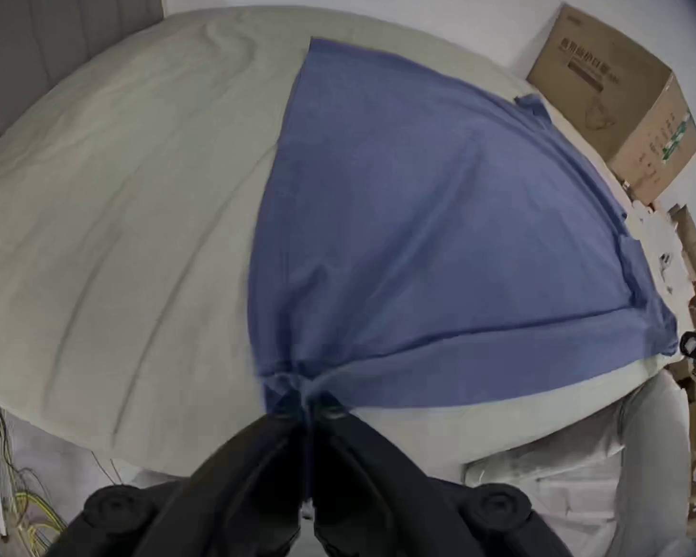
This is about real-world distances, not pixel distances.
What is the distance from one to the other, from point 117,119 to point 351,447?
32.1 cm

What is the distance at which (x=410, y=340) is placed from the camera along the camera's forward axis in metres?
0.141

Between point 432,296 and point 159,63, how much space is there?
0.456 meters

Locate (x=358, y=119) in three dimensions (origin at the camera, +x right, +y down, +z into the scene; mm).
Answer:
(14, -146, 226)

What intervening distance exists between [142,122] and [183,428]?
254 millimetres

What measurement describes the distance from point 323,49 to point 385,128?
0.223 metres

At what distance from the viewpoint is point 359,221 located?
0.550 ft

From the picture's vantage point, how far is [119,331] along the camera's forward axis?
98 mm

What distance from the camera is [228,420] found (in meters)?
0.097

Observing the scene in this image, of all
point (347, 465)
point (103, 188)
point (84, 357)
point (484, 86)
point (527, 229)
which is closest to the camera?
point (347, 465)

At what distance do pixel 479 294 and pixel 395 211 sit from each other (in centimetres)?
7.8

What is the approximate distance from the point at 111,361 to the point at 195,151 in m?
0.153

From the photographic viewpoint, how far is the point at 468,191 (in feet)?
0.689

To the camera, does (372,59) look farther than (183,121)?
Yes

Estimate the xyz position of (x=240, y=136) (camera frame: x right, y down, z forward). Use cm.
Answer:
(-8.0, -11.2, 18.1)

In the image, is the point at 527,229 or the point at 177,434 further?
the point at 527,229

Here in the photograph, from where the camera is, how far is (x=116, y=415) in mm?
81

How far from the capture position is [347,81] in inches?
10.46

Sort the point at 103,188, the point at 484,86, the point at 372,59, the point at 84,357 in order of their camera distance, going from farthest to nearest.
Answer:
1. the point at 484,86
2. the point at 372,59
3. the point at 103,188
4. the point at 84,357

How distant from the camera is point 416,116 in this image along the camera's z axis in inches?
9.80

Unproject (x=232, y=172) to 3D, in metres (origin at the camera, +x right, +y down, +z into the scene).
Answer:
(-0.074, -0.071, 0.161)

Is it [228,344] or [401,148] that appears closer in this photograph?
[228,344]

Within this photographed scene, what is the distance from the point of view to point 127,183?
5.41 inches
